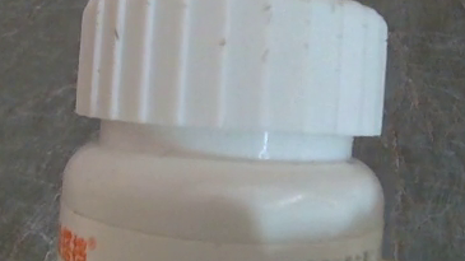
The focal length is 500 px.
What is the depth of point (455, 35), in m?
0.442
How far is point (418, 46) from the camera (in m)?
0.426
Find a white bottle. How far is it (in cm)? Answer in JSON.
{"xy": [222, 232], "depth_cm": 5.1}
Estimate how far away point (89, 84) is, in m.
0.061
